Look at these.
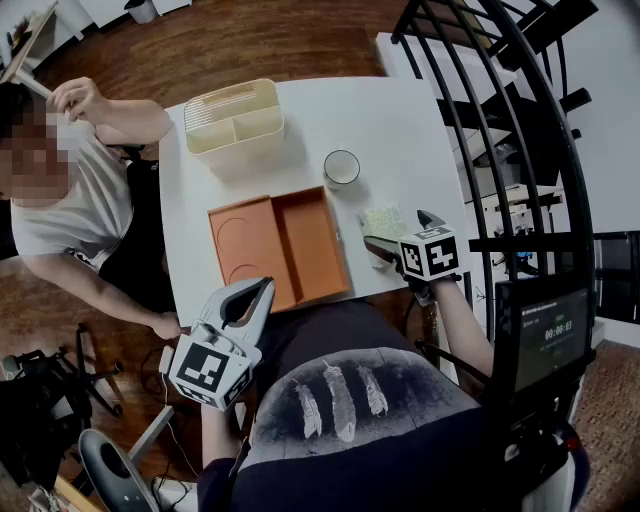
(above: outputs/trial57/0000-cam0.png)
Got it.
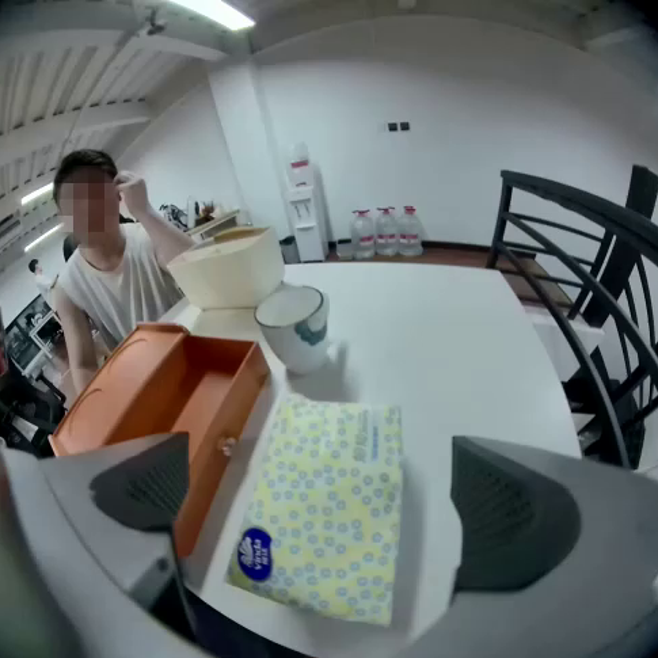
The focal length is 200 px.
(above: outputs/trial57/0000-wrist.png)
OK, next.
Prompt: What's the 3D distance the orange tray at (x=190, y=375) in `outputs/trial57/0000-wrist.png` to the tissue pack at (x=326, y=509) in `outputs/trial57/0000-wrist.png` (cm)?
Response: approximately 25.4 cm

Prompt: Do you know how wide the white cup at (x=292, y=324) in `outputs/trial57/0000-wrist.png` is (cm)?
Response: approximately 7.1 cm

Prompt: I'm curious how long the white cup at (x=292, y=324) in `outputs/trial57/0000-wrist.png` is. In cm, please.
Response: approximately 10.5 cm

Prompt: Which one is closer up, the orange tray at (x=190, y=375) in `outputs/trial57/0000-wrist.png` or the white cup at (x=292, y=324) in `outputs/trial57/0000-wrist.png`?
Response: the white cup

